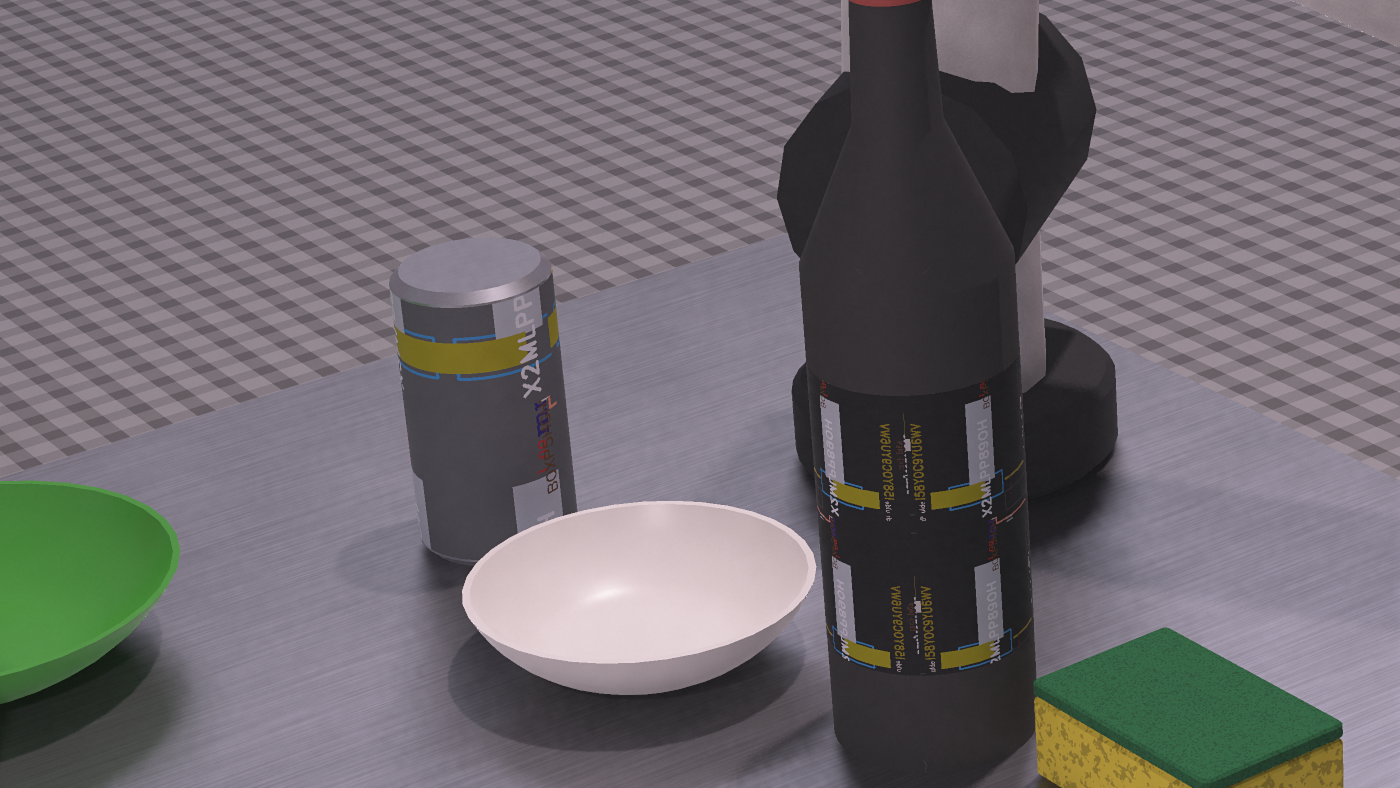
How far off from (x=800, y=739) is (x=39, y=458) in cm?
193.2

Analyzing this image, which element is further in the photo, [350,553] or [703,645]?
[350,553]

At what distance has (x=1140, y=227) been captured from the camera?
3.53 meters

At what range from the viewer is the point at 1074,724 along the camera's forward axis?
134.8 centimetres

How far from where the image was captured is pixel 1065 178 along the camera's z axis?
1589 millimetres

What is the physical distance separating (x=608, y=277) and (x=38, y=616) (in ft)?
6.52

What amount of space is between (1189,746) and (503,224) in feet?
7.87

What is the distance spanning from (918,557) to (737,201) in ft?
7.65

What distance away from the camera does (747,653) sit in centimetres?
143.8

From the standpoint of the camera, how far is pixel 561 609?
1.51 meters

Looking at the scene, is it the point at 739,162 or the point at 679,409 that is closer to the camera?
the point at 679,409

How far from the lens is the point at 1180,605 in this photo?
1.49 meters

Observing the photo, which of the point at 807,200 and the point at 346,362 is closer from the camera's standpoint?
the point at 807,200

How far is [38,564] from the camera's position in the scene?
158.3cm

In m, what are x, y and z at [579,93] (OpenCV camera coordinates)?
(-0.125, -0.313, 3.991)

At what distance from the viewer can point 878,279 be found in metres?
1.31

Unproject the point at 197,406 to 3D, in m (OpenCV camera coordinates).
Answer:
(-0.436, 0.011, 3.328)
